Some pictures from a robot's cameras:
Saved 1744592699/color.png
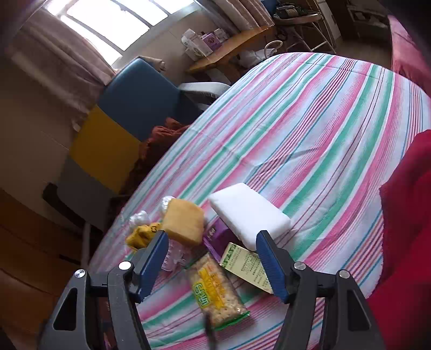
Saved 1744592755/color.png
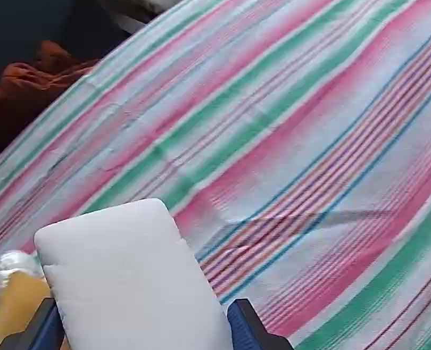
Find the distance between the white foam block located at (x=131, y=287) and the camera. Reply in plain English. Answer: 109 millimetres, roughly.
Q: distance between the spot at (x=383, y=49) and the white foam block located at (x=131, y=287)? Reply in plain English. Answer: ~265 millimetres
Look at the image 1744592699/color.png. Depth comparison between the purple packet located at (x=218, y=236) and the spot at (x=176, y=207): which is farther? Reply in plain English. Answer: The more distant is the spot at (x=176, y=207).
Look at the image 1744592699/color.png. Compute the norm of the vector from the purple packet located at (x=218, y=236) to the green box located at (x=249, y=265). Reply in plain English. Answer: It comes to 57 millimetres.
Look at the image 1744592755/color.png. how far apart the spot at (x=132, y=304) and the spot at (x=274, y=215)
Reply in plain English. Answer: The distance is about 115 millimetres.
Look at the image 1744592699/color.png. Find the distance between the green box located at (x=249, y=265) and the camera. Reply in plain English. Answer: The camera is 155 millimetres from the green box located at (x=249, y=265).
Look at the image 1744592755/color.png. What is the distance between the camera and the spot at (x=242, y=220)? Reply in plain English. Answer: Somewhere near 204 millimetres.
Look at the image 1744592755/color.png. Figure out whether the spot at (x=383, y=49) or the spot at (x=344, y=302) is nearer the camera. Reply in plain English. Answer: Closer: the spot at (x=344, y=302)
